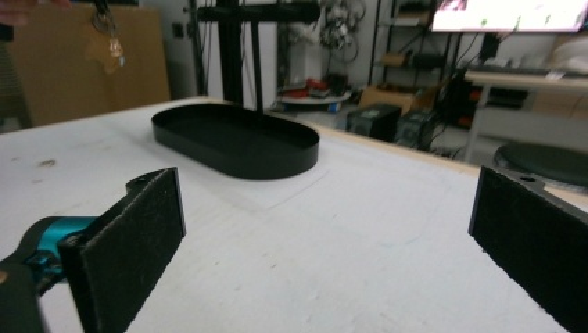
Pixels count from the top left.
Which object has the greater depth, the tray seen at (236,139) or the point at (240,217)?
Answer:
the tray seen at (236,139)
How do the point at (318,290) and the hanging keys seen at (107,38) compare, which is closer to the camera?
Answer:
the point at (318,290)
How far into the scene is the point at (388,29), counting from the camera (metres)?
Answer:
3.015 meters
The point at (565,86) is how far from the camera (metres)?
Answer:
1.055 meters
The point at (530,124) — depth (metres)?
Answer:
1.516 meters
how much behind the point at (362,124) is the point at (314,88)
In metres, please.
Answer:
1.376 meters
